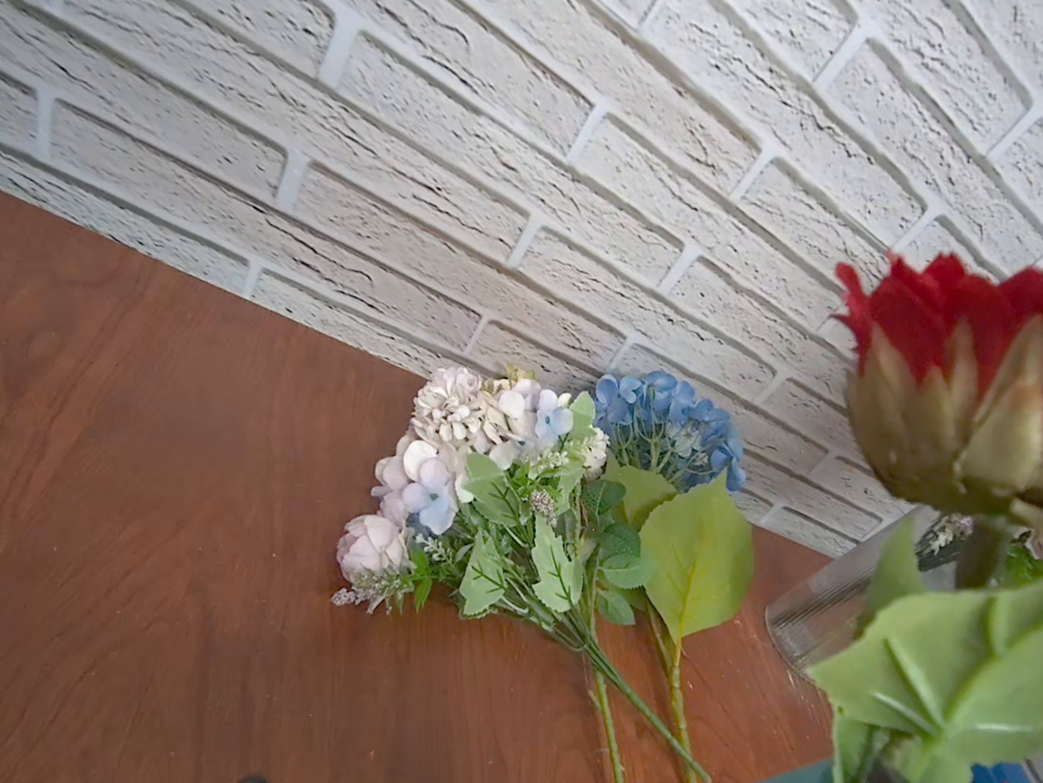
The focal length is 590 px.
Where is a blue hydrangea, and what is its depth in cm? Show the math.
Location: (669, 430)
Opposite edges: (594, 394), (742, 463)
Apparent size = √((742 − 594)² + (463 − 394)²) = 163 px
True size ≈ 14.8 cm
Distance from the camera = focal length × true size ÷ apparent size = 590 × 14.8 ÷ 163 = 53.6 cm
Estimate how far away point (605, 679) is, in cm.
42.0
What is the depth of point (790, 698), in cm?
53.0
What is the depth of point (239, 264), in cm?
46.8
